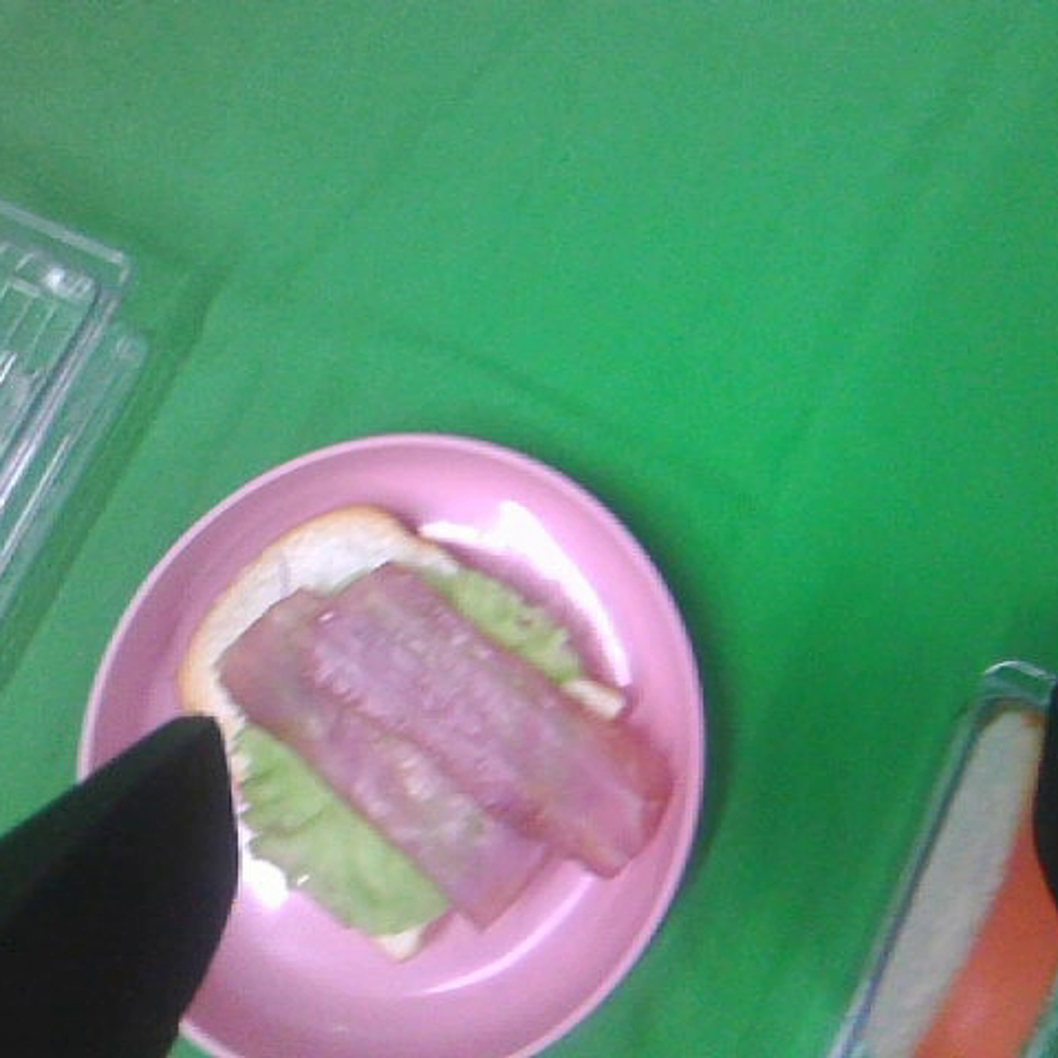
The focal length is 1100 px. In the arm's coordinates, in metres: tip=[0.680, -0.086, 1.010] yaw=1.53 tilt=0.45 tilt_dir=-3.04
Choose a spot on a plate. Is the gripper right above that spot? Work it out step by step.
Plate: at (294, 986)
Spot straight below the gripper: (648, 639)
Offset right in the picture: about -0.117 m
Offset up in the picture: about -0.114 m
Picture right, in the arm's axes = (cos(yaw), sin(yaw)) = (cos(1.53), sin(1.53)) = (0.041, 0.999)
Picture up, in the arm's axes = (-sin(yaw), cos(yaw)) = (-0.999, 0.041)
Move = offset right * picture right + offset up * picture up = -0.117 * (0.041, 0.999) + (-0.114) * (-0.999, 0.041) = (0.109, -0.122) m
Goal = tip + move = (0.680, -0.086) + (0.109, -0.122) = (0.789, -0.208) m
Distance to move = sqrt(0.109^2 + (-0.122)^2) = 0.164 m
Lined up (within 0.02 m)? 0.164 >= 0.02, so no
